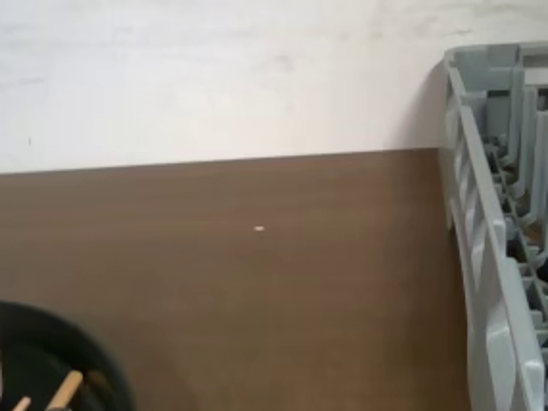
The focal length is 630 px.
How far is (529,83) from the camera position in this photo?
0.58m

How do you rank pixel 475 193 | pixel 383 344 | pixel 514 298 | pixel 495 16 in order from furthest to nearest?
pixel 495 16
pixel 383 344
pixel 475 193
pixel 514 298

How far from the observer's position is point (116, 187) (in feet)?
2.10

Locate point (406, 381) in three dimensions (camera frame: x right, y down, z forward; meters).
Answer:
(0.075, 0.099, 0.343)

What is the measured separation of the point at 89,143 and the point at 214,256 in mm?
251

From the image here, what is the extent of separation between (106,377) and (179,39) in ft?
1.21

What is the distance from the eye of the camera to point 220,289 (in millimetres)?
454

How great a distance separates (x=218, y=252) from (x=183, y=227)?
58mm

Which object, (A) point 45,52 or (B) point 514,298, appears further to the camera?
(A) point 45,52

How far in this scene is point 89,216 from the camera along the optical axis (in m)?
0.59

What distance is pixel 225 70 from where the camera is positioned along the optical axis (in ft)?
2.04

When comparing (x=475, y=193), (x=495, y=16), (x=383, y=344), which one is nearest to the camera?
(x=475, y=193)

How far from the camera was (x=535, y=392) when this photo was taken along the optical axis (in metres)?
0.19

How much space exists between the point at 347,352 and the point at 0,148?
1.568ft

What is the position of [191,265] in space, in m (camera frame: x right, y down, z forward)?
(-0.060, 0.046, 0.487)

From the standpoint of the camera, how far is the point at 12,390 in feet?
1.26

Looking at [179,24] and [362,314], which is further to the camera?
[179,24]

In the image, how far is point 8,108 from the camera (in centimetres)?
67.3

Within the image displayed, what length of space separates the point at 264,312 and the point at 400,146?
11.24 inches

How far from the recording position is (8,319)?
412 millimetres

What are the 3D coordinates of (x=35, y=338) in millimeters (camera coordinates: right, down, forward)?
(-140, 80, 398)

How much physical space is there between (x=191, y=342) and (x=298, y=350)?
70 mm

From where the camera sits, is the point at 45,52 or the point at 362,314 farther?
the point at 45,52
